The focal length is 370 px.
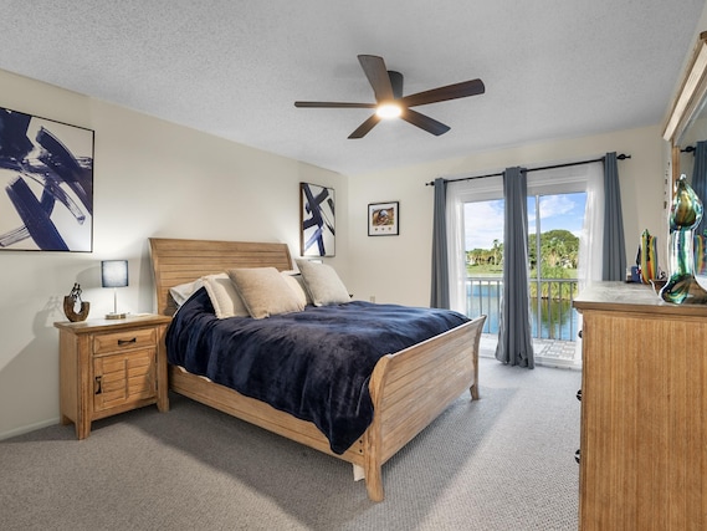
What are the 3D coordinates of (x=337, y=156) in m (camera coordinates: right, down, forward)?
(-0.21, -1.40, 4.72)

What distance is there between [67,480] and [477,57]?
3576 millimetres

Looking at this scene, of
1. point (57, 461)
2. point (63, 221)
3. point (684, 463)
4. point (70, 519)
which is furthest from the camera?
point (63, 221)

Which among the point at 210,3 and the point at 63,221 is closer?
the point at 210,3

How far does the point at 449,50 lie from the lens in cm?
237

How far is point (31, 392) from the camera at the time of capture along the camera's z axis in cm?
275

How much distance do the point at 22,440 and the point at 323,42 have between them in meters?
3.35

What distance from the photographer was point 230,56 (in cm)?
245

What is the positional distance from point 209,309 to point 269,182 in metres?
1.98

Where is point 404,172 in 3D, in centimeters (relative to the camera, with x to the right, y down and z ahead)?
(73, -134, 529)

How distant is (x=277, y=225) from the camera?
466 centimetres

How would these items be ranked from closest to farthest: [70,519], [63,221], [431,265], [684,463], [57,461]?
[684,463]
[70,519]
[57,461]
[63,221]
[431,265]

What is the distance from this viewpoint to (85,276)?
3013 mm

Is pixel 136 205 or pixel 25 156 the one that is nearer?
pixel 25 156

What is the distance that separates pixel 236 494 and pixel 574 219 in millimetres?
4416

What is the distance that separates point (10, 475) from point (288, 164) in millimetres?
3843

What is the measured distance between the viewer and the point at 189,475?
2.13m

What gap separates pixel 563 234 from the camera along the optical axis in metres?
4.47

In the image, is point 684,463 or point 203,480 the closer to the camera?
point 684,463

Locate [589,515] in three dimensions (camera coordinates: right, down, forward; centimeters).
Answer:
(82, 87, 128)

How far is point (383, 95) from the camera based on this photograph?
7.96 ft

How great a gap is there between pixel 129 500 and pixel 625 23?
12.3 ft

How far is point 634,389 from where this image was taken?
3.98 feet
